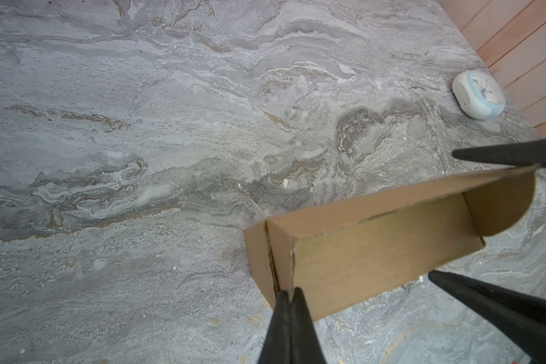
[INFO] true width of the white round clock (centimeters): 9
